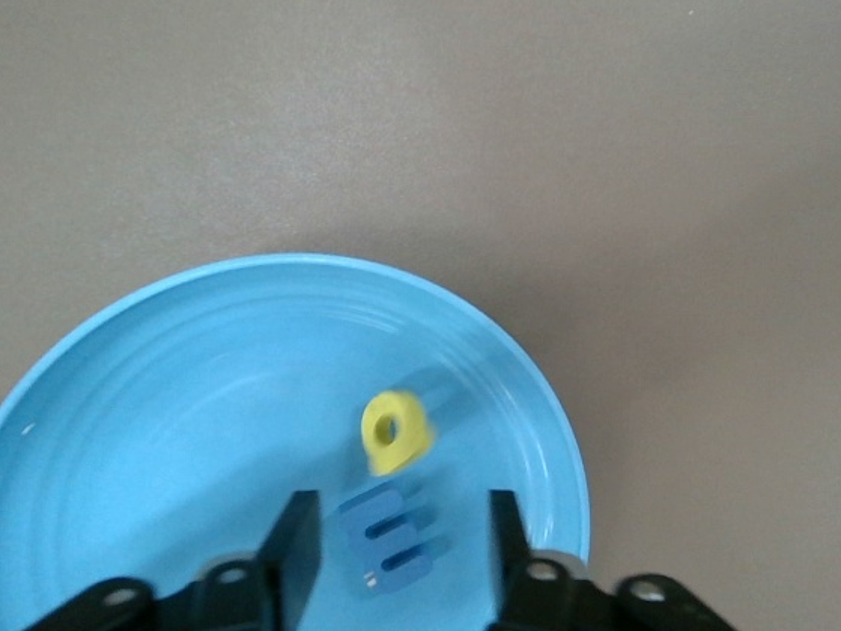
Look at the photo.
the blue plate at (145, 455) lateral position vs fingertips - 86 millimetres to the left
